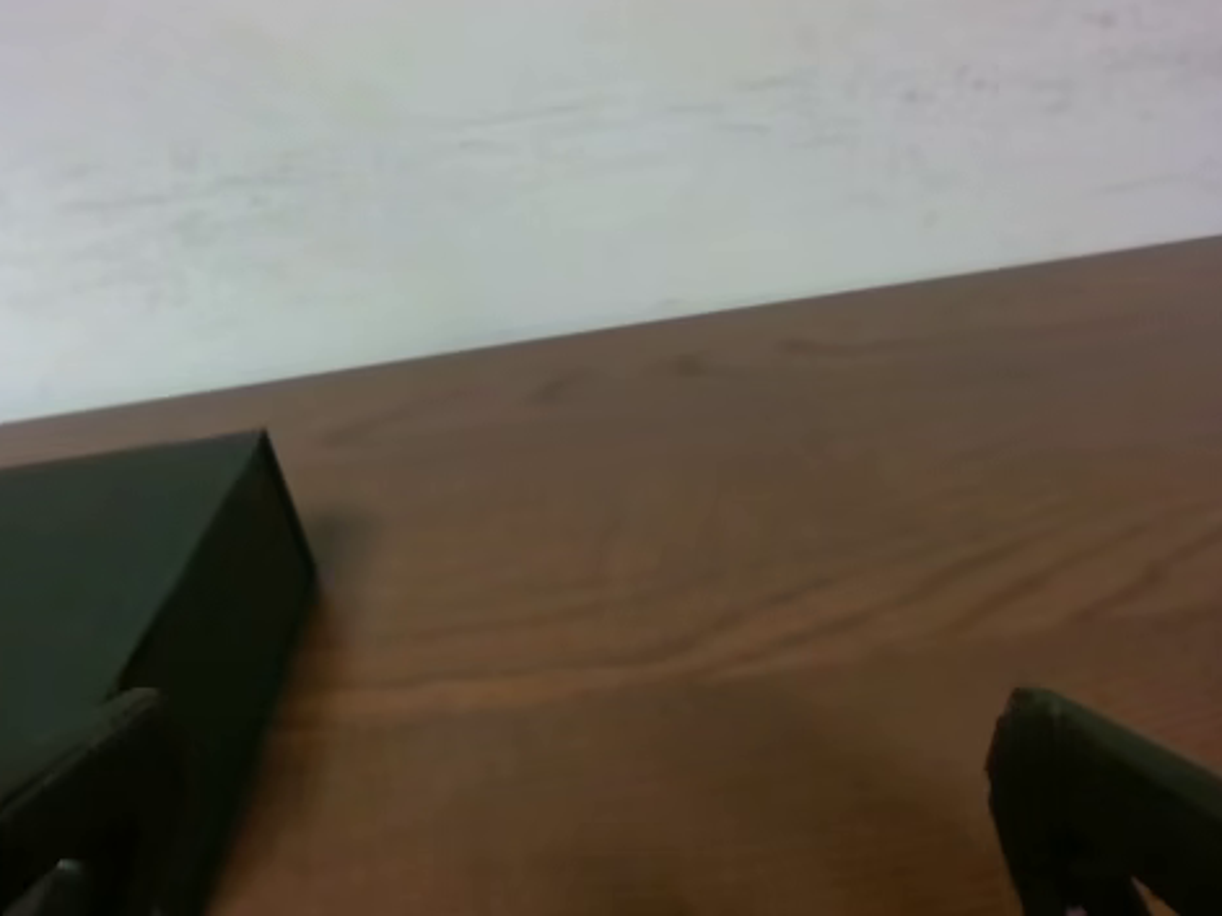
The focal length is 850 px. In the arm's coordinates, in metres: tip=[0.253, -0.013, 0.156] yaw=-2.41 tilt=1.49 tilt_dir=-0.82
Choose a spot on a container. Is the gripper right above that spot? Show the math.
Container: at (1, 629)
Going straight down, the gripper lands: below the picture
Error right in the picture ~ -0.204 m
Error up in the picture ~ 0.141 m
Picture right, in the arm's axes = (cos(yaw), sin(yaw)) = (cos(-2.41), sin(-2.41)) = (-0.744, -0.668)
Picture up, in the arm's axes = (-sin(yaw), cos(yaw)) = (0.668, -0.744)
Move = error right * picture right + error up * picture up = -0.204 * (-0.744, -0.668) + 0.141 * (0.668, -0.744) = (0.246, 0.031) m
New position = tip + move = (0.253, -0.013) + (0.246, 0.031) = (0.499, 0.018) m
Length of the move = sqrt(0.246**2 + 0.031**2) = 0.248 m
Lined up (within 0.02 m)? 0.248 >= 0.02, so no
